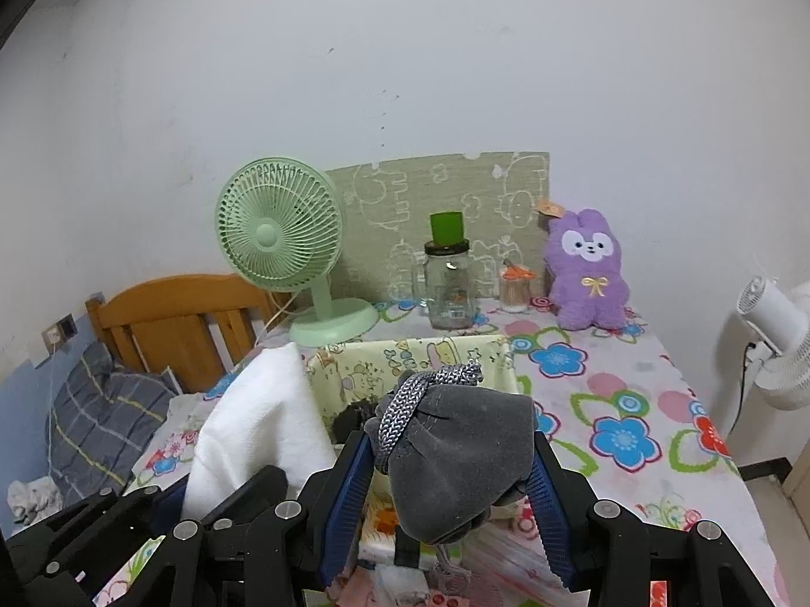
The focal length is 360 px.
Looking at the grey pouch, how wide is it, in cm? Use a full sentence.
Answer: A grasp on the grey pouch requires a jaw opening of about 4.2 centimetres.
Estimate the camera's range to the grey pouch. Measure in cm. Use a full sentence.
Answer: The distance between the lens and the grey pouch is 10.0 centimetres.
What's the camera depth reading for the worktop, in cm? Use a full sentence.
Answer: The estimated depth of the worktop from the camera is 29.8 centimetres.
